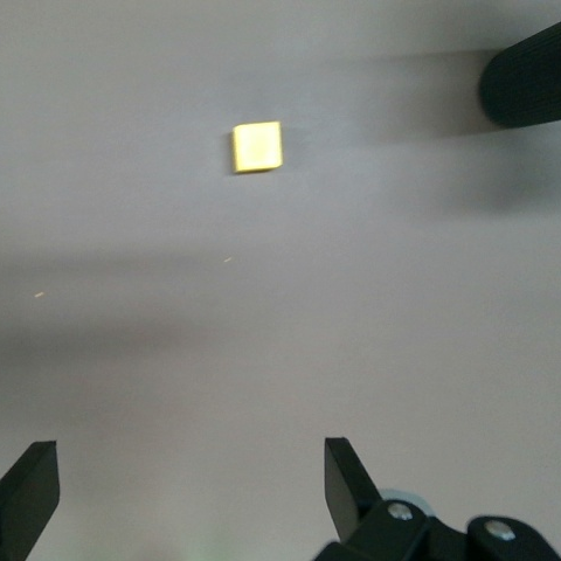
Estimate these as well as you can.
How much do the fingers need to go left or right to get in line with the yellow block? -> Something like 0.057 meters right.
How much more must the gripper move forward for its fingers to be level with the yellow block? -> That'd be 0.370 meters.
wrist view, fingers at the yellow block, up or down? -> It's up.
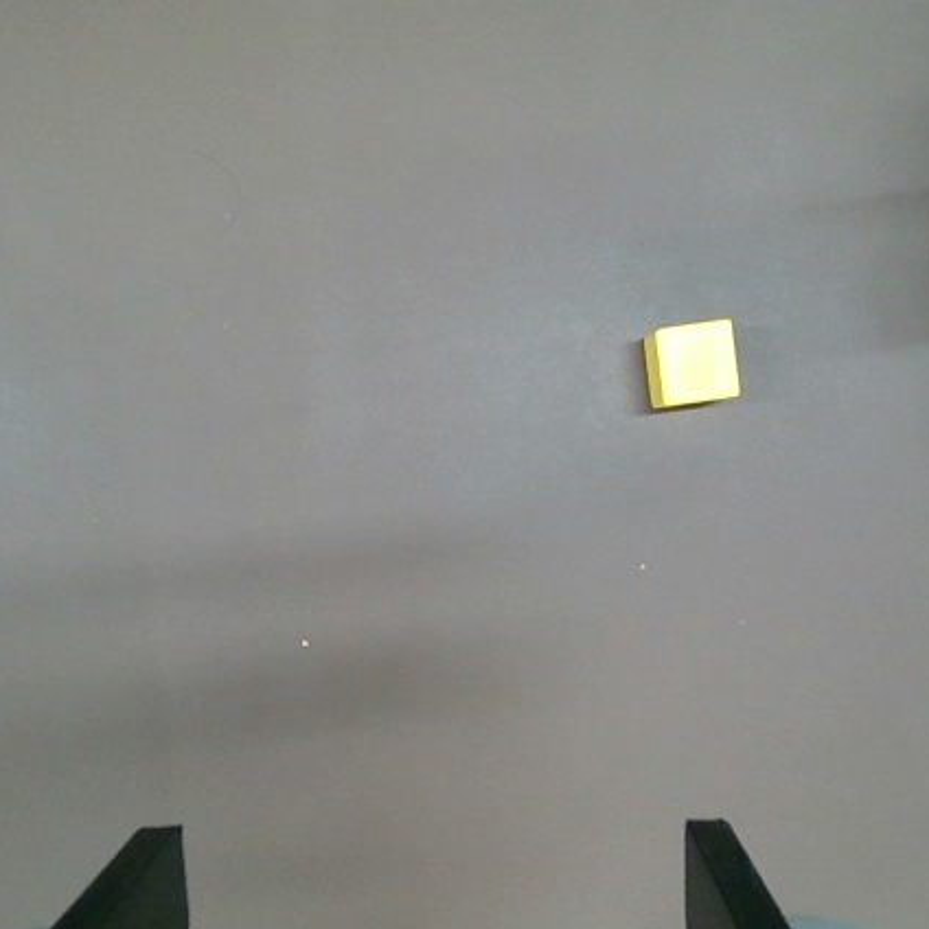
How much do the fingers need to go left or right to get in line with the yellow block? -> Something like 0.142 meters right.
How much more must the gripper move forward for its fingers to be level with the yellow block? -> That'd be 0.389 meters.
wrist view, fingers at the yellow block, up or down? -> It's up.
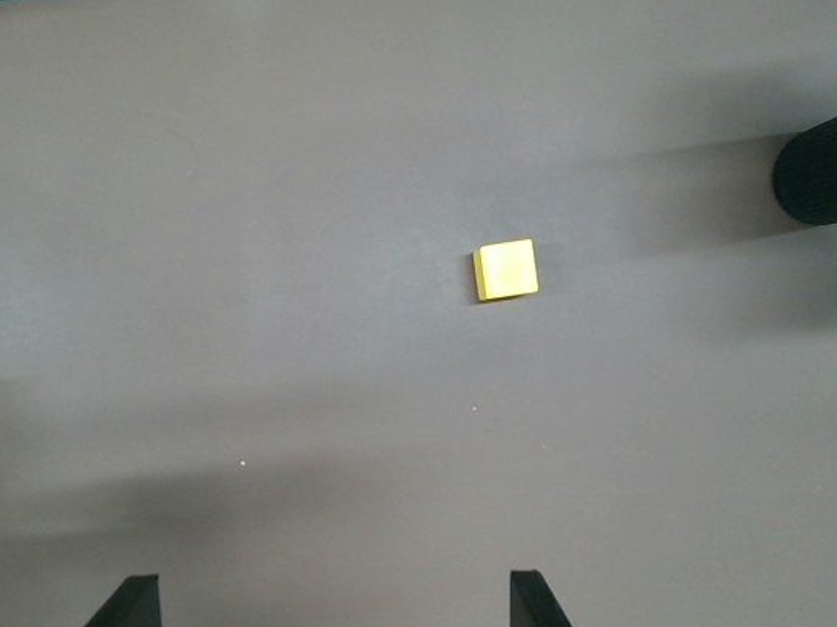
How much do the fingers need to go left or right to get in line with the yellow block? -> Something like 0.136 meters right.
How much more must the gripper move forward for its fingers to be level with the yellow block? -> That'd be 0.403 meters.
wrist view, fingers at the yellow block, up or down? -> It's up.
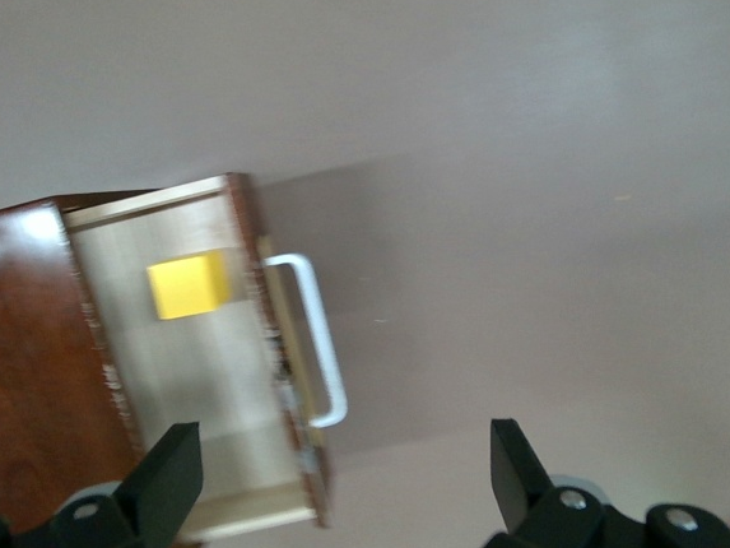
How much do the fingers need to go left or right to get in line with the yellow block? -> Something like 0.151 meters left.
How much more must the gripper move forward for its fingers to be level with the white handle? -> That'd be 0.302 meters.
